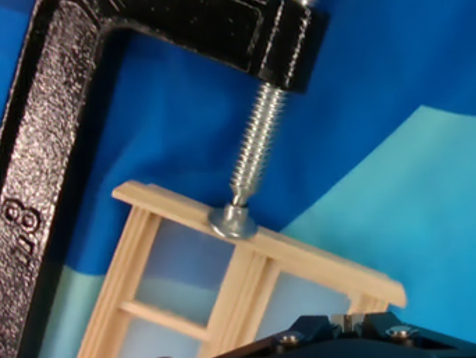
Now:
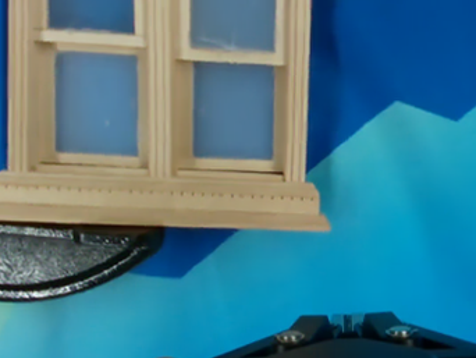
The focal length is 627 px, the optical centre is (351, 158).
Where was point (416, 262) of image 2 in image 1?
[457, 265]
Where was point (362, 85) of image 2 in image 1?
[378, 94]
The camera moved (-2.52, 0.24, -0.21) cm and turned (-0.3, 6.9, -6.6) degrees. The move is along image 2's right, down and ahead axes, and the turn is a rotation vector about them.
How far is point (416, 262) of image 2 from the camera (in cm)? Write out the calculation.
Same point in image 1: (457, 265)
Lens distortion: small
With the camera's turn undone = (457, 265) rotated by (0.3, -6.9, 6.6) degrees = (368, 267)
Parallax in x = 368 - 416 = -48 px
Pixels from centre = 368 - 351 = 17 px
Depth = (focal length · move right - pixels from centre · move ahead) / parallax = (627 · (-2.52) - 17 · (-0.21)) / (-48) = (-1580.04 - (-3.57)) / (-48) = -1576.47 / (-48) = 32.8 cm
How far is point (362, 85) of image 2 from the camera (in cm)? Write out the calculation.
Same point in image 1: (378, 94)
Lens distortion: small
With the camera's turn undone = (378, 94) rotated by (0.3, -6.9, 6.6) degrees = (310, 90)
Parallax in x = 310 - 362 = -52 px
Pixels from centre = 310 - 351 = -41 px
Depth = (focal length · move right - pixels from centre · move ahead) / parallax = (627 · (-2.52) - (-41) · (-0.21)) / (-52) = (-1580.04 - 8.61) / (-52) = -1588.65 / (-52) = 30.6 cm
